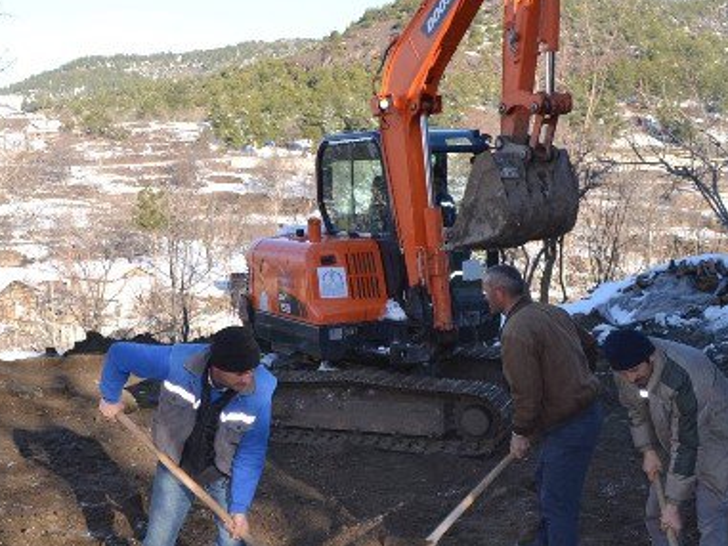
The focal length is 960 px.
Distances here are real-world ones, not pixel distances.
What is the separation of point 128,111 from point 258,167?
20.7 m

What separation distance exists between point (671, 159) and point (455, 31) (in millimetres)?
34292

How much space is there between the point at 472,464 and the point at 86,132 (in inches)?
1897

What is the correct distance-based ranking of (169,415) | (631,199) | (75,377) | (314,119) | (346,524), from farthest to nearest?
(314,119) → (631,199) → (75,377) → (346,524) → (169,415)

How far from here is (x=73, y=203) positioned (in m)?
32.0

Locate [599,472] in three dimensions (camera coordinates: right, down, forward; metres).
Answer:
(1.79, 1.53, 7.56)

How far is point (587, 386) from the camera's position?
16.7 feet

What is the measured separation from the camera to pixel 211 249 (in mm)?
23769

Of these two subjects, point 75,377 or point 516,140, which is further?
point 75,377

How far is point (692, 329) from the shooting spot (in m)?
13.0

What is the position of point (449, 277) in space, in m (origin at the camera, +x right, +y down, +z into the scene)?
(0.72, 0.04, 8.28)

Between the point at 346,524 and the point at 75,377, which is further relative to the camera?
the point at 75,377

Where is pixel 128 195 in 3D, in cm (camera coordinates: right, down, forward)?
(-866, -286, 3478)

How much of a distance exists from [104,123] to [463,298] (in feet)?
158

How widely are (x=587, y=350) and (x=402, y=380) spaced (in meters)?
2.43

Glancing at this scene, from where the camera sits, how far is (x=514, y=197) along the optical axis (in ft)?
21.6

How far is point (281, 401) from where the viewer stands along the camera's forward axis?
28.2 feet

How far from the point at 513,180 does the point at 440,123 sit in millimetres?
25786

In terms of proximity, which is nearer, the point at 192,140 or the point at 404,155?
the point at 404,155

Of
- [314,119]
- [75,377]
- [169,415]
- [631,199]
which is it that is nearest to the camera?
[169,415]

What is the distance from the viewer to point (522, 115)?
22.7 ft

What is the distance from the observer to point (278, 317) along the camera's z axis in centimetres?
920

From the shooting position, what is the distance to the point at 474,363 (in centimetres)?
883
